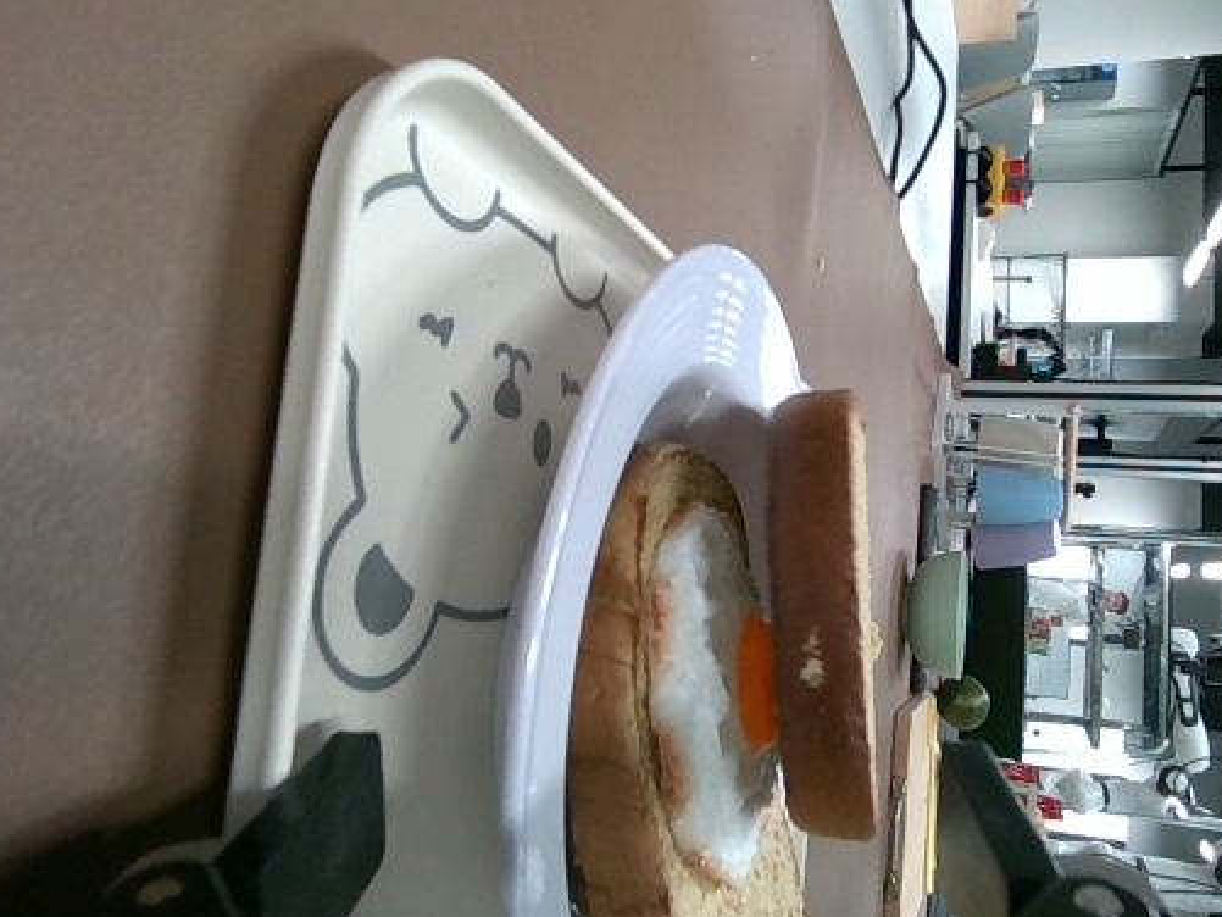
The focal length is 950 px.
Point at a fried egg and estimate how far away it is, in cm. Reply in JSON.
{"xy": [708, 691], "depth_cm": 20.5}
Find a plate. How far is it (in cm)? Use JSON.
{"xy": [698, 364], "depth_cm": 22.6}
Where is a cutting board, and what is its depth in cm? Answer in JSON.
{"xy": [915, 727], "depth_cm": 99.1}
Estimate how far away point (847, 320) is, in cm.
61.0
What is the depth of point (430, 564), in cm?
18.5
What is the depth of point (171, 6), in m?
0.128
